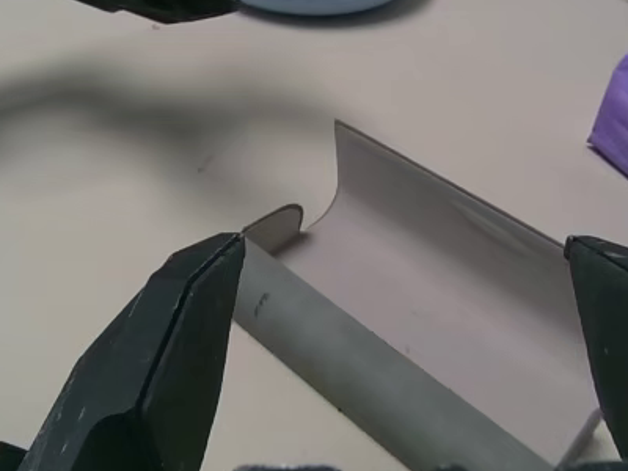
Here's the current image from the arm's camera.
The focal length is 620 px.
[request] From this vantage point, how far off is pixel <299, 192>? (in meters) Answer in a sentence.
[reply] The range from the camera to pixel <299, 192> is 0.311 m.
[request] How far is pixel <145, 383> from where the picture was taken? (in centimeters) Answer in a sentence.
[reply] Seen from the camera, pixel <145, 383> lies at a depth of 8.1 cm.
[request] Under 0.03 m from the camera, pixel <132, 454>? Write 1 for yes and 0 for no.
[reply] 0
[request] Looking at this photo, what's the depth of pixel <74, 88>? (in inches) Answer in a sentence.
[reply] Pixel <74, 88> sits 14.6 in from the camera.
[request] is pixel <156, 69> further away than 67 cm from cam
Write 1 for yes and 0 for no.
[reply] 0
